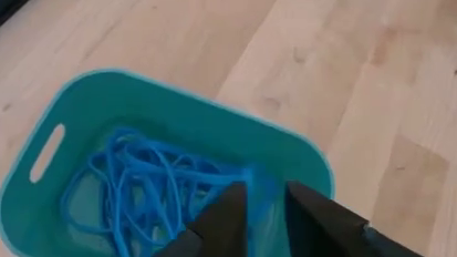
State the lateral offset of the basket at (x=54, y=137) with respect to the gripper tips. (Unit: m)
0.11 left

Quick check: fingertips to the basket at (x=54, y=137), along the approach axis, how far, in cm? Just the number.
9

